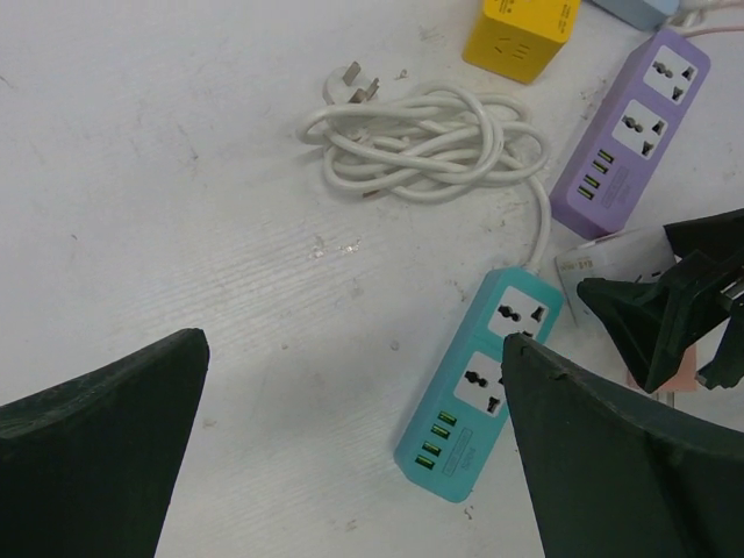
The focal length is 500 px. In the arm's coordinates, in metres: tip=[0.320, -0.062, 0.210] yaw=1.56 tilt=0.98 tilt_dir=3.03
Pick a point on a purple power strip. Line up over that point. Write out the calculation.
Purple power strip: at (635, 124)
Going straight down, the gripper lands at: (325, 334)
Offset right in the picture: about 0.218 m
Offset up in the picture: about 0.150 m
Picture right, in the arm's axes = (cos(yaw), sin(yaw)) = (cos(1.56), sin(1.56)) = (0.011, 1.000)
Picture up, in the arm's axes = (-sin(yaw), cos(yaw)) = (-1.000, 0.011)
Move = offset right * picture right + offset up * picture up = 0.218 * (0.011, 1.000) + 0.150 * (-1.000, 0.011) = (-0.148, 0.220) m
Goal = tip + move = (0.320, -0.062) + (-0.148, 0.220) = (0.172, 0.158) m
Distance to move = sqrt((-0.148)^2 + 0.220^2) = 0.265 m
Lined up already (within 0.02 m)? 0.265 >= 0.02, so no
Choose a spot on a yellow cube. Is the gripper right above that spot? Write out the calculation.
Yellow cube: at (522, 31)
Going straight down, the gripper lands at: (325, 334)
Offset right in the picture: about 0.123 m
Offset up in the picture: about 0.196 m
Picture right, in the arm's axes = (cos(yaw), sin(yaw)) = (cos(1.56), sin(1.56)) = (0.011, 1.000)
Picture up, in the arm's axes = (-sin(yaw), cos(yaw)) = (-1.000, 0.011)
Move = offset right * picture right + offset up * picture up = 0.123 * (0.011, 1.000) + 0.196 * (-1.000, 0.011) = (-0.195, 0.125) m
Goal = tip + move = (0.320, -0.062) + (-0.195, 0.125) = (0.125, 0.063) m
Distance to move = sqrt((-0.195)^2 + 0.125^2) = 0.232 m
Lined up (within 0.02 m)? 0.232 >= 0.02, so no
